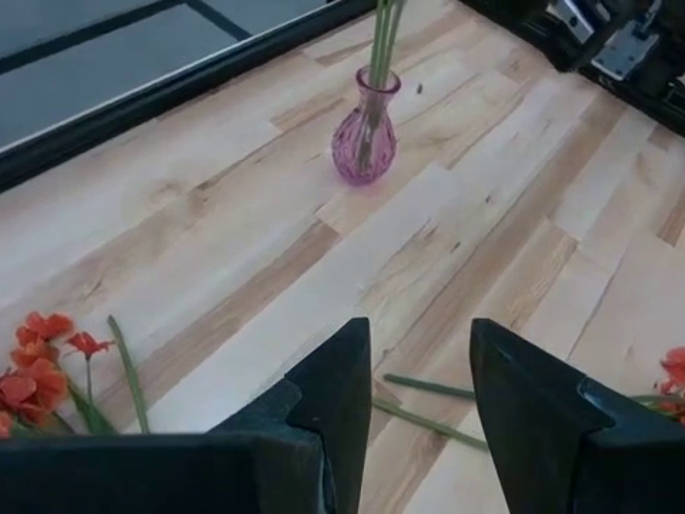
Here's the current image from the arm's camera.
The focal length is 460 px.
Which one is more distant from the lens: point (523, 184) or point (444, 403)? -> Point (523, 184)
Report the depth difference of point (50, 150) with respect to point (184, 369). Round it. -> 8 centimeters
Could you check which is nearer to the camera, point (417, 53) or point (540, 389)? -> Point (540, 389)
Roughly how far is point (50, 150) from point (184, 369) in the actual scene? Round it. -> 24 centimeters
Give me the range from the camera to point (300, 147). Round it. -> 48 centimeters
